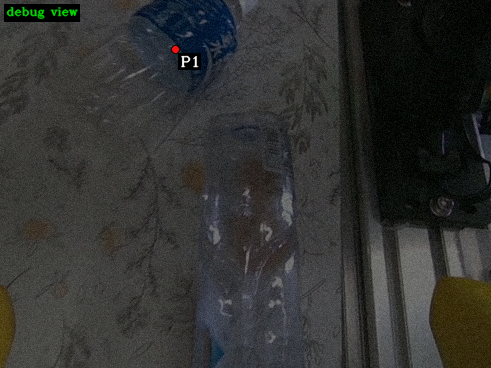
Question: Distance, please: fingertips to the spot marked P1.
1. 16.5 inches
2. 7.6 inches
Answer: 2. 7.6 inches

